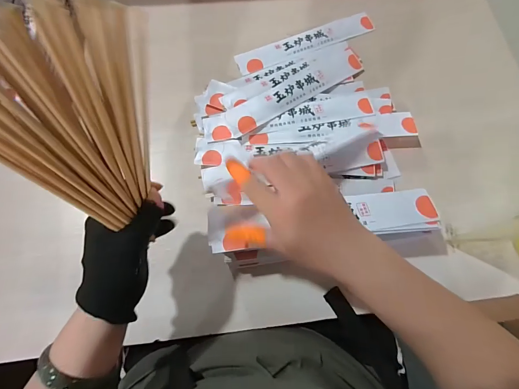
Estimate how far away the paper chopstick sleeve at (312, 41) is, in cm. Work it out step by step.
Opposite edges: (237, 67), (371, 20)
Physical size ≈ 27.5 cm
Size in the image = √((371 − 237)² + (67 − 20)²) = 142 px
Focal length ≈ 300 px
Distance from the camera = focal length × physical size ÷ size in the image = 300 × 27.5 ÷ 142 = 58.1 cm
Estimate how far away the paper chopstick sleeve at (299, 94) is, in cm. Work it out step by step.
Opposite edges: (228, 127), (356, 54)
Physical size ≈ 25.3 cm
Size in the image = √((356 − 228)² + (127 − 54)²) = 147 px
Distance from the camera = focal length × physical size ÷ size in the image = 300 × 25.3 ÷ 147 = 51.6 cm
